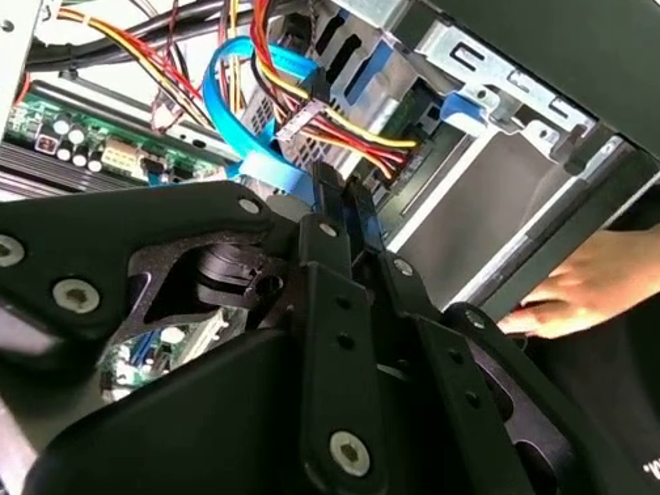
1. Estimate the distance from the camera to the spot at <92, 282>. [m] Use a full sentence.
The spot at <92, 282> lies at roughly 0.072 m from the camera.
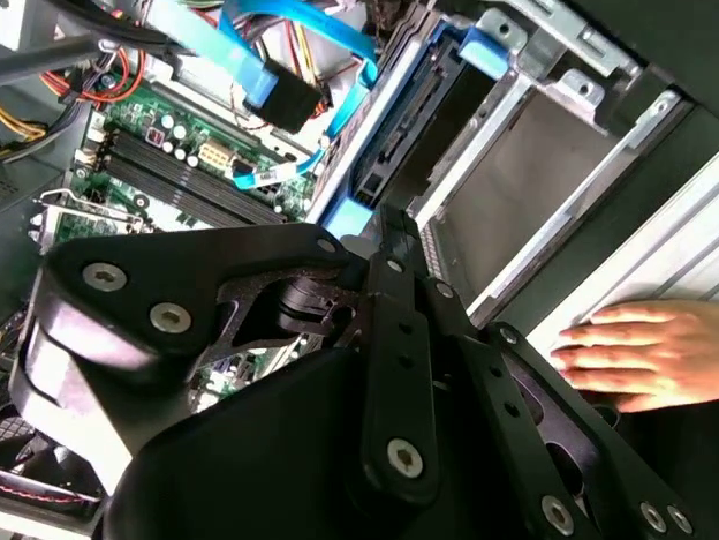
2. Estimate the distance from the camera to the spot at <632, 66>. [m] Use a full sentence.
The spot at <632, 66> lies at roughly 0.144 m from the camera.
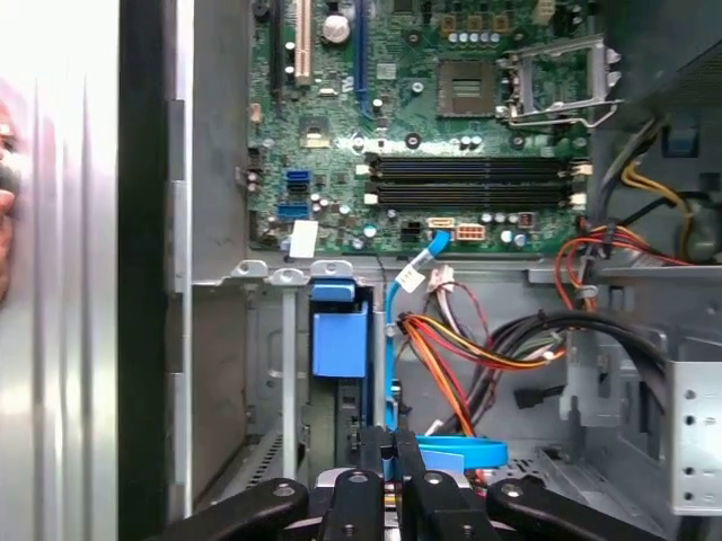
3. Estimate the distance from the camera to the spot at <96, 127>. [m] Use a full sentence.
The spot at <96, 127> lies at roughly 0.350 m from the camera.
